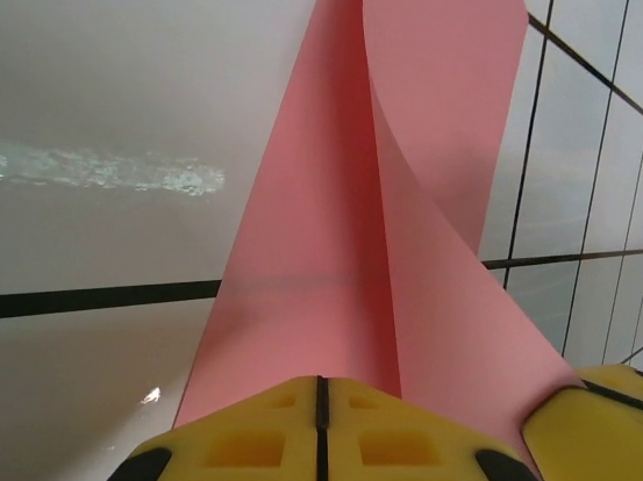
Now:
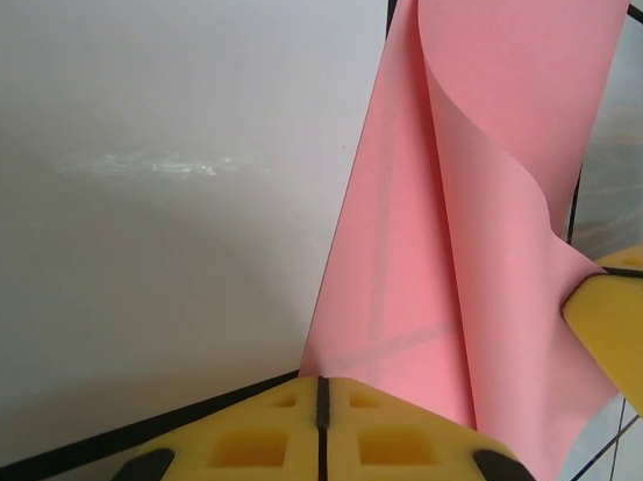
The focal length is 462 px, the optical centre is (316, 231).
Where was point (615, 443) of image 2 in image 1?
hidden
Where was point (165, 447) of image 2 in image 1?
on the gripper
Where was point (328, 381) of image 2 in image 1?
on the gripper
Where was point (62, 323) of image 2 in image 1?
[163, 192]
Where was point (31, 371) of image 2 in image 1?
[141, 221]
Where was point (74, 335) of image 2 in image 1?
[170, 203]
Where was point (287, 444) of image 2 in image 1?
on the gripper
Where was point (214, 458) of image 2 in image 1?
on the gripper
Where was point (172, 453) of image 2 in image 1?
on the gripper
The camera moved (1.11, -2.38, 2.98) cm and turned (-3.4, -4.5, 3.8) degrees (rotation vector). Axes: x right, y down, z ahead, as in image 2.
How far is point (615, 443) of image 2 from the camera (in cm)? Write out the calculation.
Match in image 1: hidden, so can't triangulate
Depth ≈ 24.8 cm
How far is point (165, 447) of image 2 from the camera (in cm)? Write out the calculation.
Match in image 1: it moves with the camera, so can't triangulate
Depth ≈ 6.5 cm
